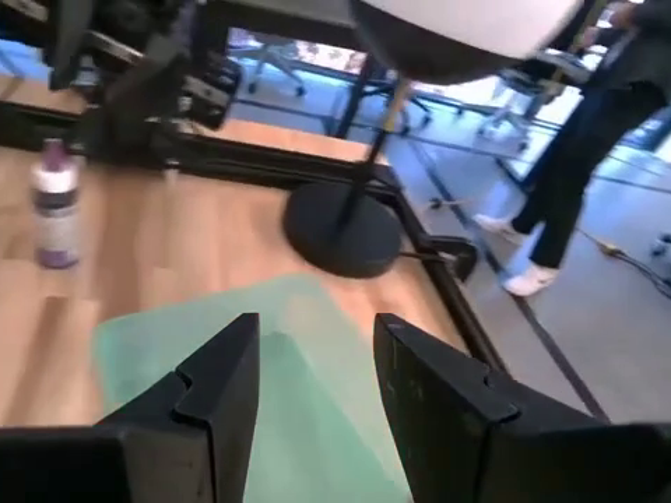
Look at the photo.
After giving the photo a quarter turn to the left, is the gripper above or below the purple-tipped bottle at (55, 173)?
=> above
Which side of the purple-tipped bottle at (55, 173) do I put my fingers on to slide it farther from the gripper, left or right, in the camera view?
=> right
